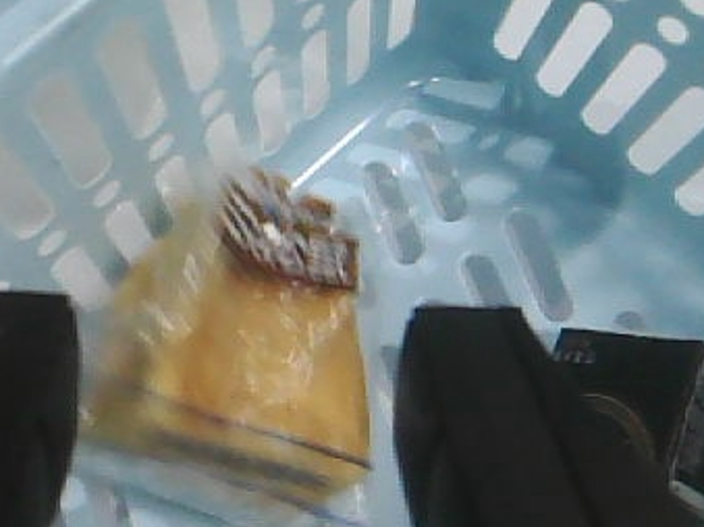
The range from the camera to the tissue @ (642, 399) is 12 inches.
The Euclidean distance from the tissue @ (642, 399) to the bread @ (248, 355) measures 4 inches.
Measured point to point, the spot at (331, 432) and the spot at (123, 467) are 2 inches apart.
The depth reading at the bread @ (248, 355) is 11 inches.
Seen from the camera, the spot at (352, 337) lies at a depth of 12 inches.
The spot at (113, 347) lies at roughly 11 inches from the camera.
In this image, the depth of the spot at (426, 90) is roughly 15 inches.
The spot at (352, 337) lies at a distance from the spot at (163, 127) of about 3 inches.
